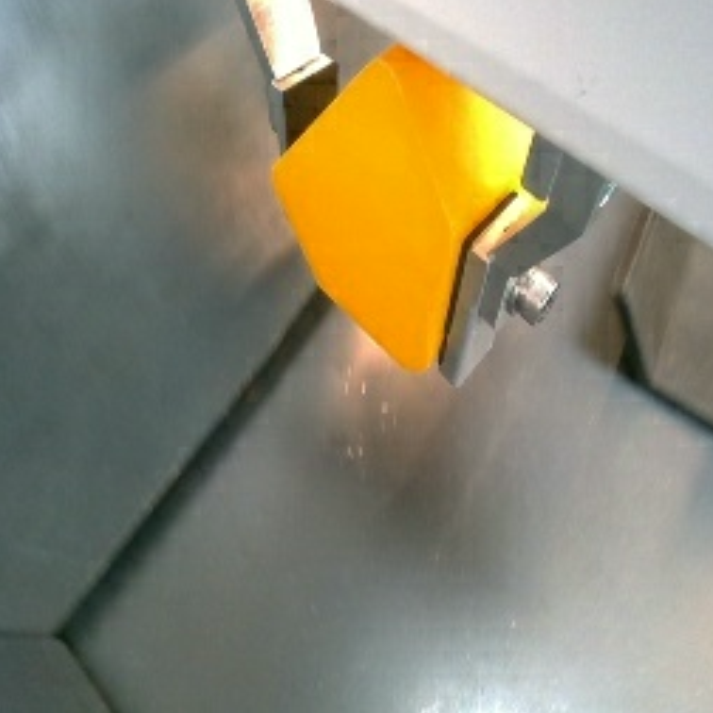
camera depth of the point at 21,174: 15.6 centimeters.
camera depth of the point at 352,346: 21.8 centimeters.
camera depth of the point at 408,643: 15.9 centimeters.
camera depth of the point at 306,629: 16.1 centimeters.
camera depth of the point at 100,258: 16.8 centimeters.
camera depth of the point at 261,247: 20.6 centimeters.
